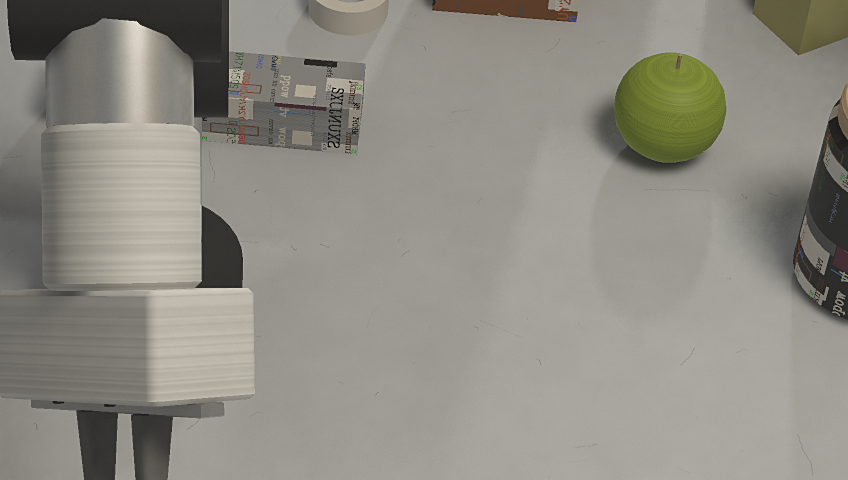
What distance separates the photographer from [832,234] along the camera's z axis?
1254mm

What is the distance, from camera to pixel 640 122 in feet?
4.404

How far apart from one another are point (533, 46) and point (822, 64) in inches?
7.55

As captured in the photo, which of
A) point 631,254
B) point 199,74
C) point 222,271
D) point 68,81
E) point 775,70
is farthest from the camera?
point 775,70

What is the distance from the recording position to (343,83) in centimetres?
135.4

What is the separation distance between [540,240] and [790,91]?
22.7 centimetres

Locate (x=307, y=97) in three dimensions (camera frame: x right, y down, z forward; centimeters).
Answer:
(-7.1, -8.7, 134.2)

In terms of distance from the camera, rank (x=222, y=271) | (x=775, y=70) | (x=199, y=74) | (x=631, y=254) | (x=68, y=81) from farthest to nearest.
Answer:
1. (x=775, y=70)
2. (x=631, y=254)
3. (x=222, y=271)
4. (x=199, y=74)
5. (x=68, y=81)

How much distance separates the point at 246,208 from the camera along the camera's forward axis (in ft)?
4.340

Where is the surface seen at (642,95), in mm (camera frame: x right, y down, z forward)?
(132, -88, 1340)

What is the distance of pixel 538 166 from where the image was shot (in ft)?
4.488

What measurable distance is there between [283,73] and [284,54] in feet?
0.244

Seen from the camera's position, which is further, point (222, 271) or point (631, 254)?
point (631, 254)

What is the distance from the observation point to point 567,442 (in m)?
1.207

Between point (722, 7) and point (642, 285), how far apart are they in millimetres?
280

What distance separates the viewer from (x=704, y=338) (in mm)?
1271

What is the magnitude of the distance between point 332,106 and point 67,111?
0.417m

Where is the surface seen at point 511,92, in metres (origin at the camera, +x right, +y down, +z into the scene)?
(0.056, -0.095, 1.417)

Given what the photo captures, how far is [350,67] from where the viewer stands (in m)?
1.365

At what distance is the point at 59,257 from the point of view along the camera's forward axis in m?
0.932

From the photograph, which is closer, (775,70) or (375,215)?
(375,215)

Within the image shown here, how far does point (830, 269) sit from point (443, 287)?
0.223 m
